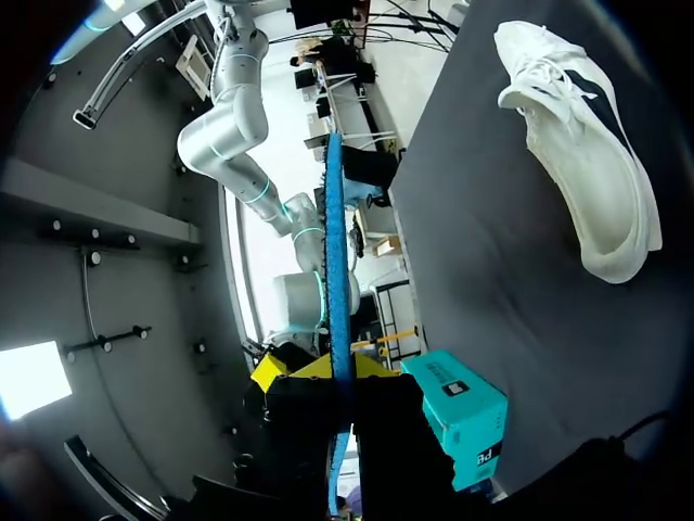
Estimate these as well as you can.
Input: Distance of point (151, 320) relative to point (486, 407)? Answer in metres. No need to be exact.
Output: 3.0 meters
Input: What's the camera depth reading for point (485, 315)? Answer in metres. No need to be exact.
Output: 0.4 meters
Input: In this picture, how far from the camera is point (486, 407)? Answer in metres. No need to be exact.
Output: 0.3 meters
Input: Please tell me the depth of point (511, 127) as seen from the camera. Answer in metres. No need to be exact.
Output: 0.2 meters
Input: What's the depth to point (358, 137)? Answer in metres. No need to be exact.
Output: 2.9 meters
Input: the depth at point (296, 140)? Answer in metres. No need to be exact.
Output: 3.4 meters
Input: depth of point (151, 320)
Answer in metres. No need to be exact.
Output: 1.9 meters
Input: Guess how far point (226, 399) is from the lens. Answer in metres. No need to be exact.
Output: 2.8 meters
